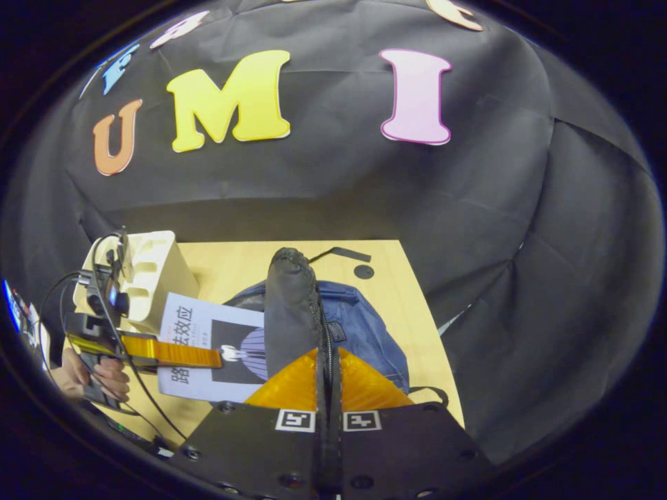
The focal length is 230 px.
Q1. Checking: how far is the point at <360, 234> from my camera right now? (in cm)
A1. 71.6 centimetres

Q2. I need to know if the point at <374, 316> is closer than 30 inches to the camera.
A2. yes

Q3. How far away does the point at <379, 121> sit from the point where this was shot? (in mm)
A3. 445 millimetres

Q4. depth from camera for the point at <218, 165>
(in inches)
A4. 21.2 inches

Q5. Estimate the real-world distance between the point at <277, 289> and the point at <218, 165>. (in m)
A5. 0.543 metres

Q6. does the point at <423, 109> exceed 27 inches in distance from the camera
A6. no

